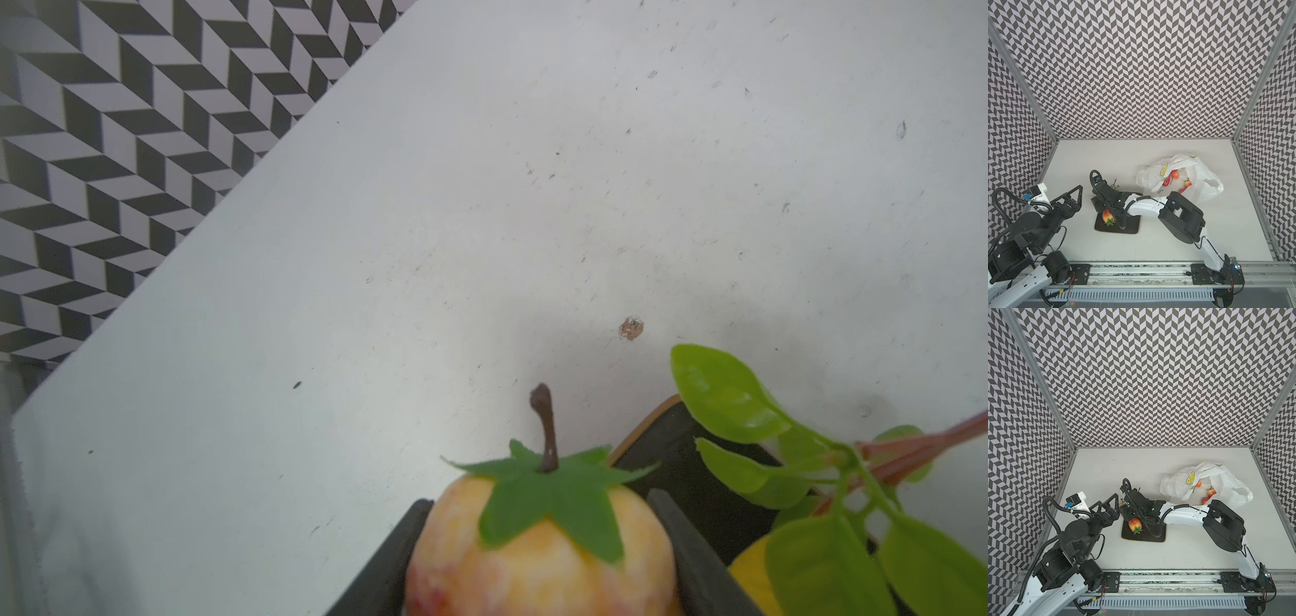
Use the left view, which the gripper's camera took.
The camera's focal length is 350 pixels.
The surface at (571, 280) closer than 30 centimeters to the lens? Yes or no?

Yes

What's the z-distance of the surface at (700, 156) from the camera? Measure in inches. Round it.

7 inches

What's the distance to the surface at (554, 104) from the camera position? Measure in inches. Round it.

9 inches

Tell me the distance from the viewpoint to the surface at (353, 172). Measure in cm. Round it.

26 centimeters

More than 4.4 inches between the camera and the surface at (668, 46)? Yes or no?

Yes

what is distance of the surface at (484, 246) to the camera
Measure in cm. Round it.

20 centimeters

